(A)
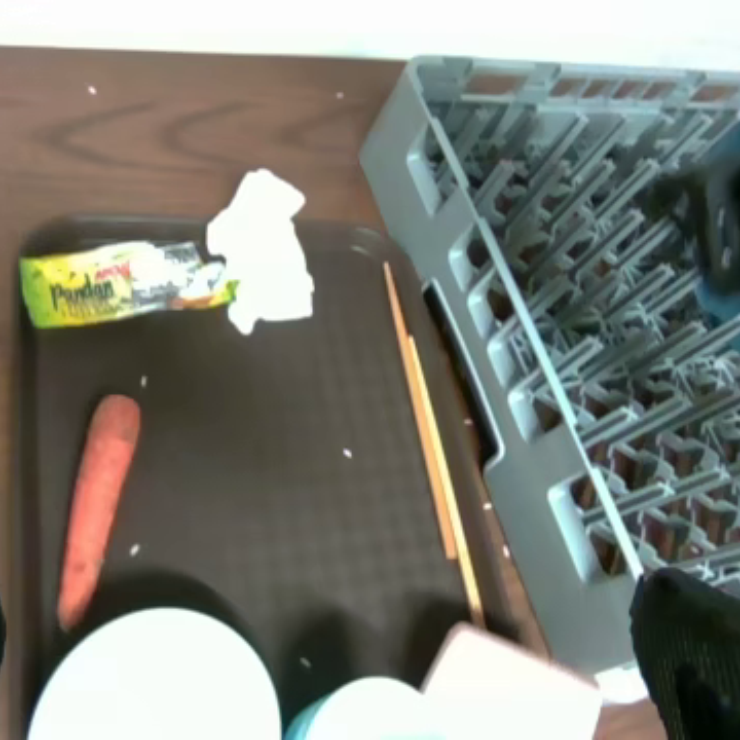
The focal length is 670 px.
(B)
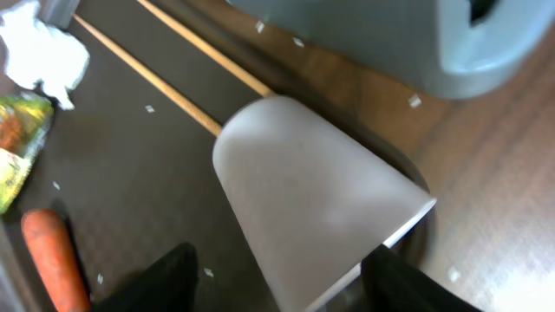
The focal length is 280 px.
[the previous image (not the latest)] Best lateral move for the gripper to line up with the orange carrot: left.
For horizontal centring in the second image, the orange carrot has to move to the right.
